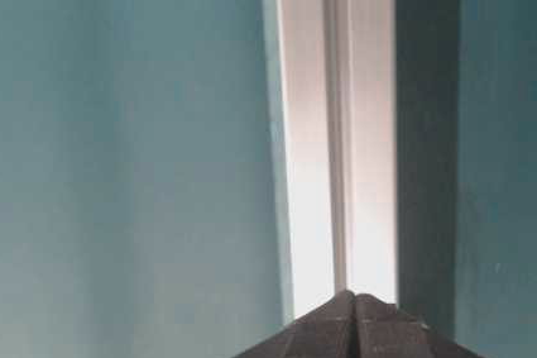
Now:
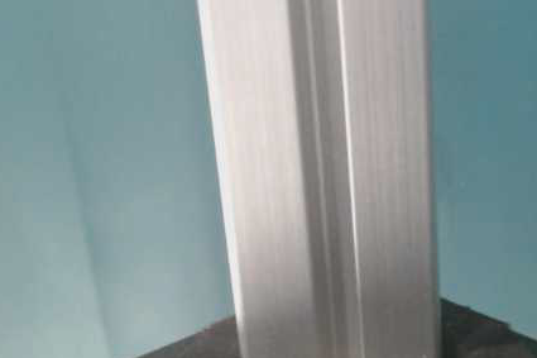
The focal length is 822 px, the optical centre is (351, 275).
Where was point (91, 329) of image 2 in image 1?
out of view
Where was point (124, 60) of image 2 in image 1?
out of view
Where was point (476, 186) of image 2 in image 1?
[528, 268]
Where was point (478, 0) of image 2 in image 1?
out of view
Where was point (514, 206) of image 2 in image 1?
out of view
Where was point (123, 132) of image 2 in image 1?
out of view
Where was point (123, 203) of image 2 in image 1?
out of view
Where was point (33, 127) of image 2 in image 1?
out of view
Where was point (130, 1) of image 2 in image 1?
out of view
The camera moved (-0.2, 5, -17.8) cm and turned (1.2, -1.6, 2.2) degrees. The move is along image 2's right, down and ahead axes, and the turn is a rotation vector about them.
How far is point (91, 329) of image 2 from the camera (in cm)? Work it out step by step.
In image 1: out of view, so can't triangulate
Depth ~ 47.8 cm
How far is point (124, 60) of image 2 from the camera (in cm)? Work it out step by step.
In image 1: out of view, so can't triangulate
Depth ~ 41.9 cm
